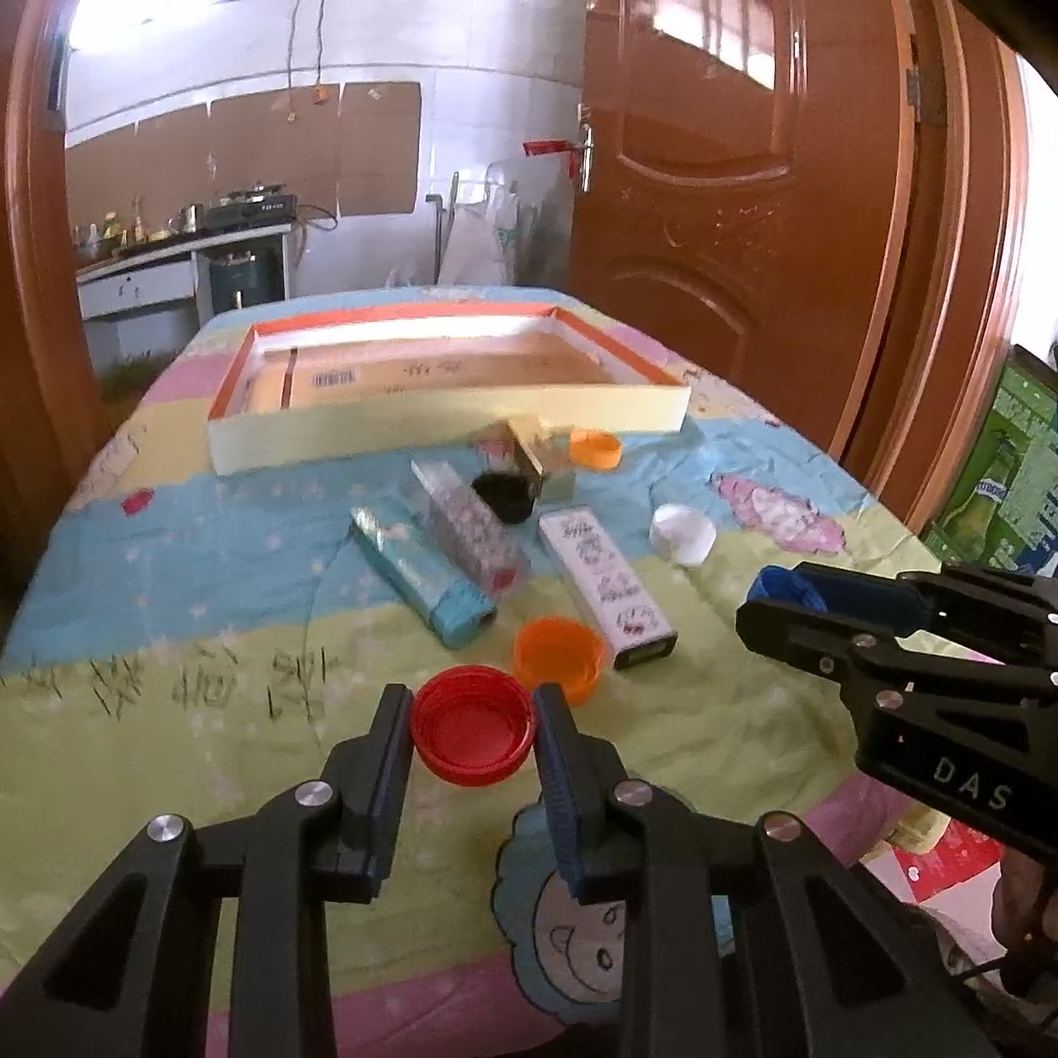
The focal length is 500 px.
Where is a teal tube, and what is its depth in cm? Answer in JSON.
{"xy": [418, 583], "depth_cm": 18.2}
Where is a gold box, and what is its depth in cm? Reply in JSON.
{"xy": [537, 456], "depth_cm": 24.3}
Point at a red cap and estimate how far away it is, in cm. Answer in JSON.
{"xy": [474, 726], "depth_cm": 11.4}
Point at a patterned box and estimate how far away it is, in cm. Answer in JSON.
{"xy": [474, 523], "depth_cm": 19.7}
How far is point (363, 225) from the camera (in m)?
1.708
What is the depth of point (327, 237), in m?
1.682
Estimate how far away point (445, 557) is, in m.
0.192
